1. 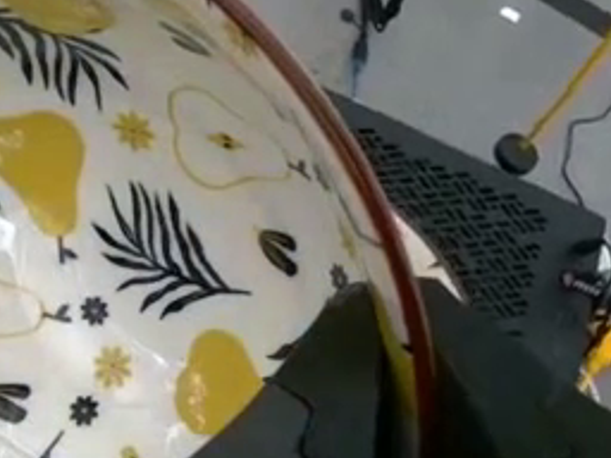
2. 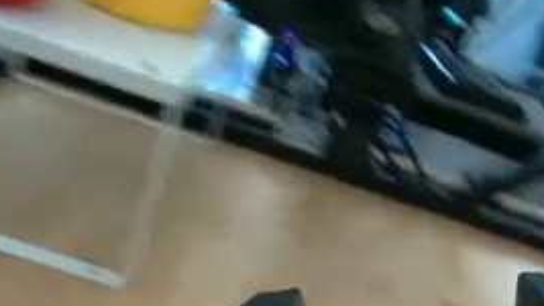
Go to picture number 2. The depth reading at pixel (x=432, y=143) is 108 cm.
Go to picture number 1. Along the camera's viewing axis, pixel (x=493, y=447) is 7 cm out.
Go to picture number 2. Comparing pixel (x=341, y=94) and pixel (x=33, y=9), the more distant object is pixel (x=341, y=94).
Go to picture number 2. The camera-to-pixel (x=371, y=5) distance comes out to 51 cm.
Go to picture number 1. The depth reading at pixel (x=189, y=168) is 14 cm.
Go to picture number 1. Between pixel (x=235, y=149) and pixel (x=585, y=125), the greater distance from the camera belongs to pixel (x=585, y=125).
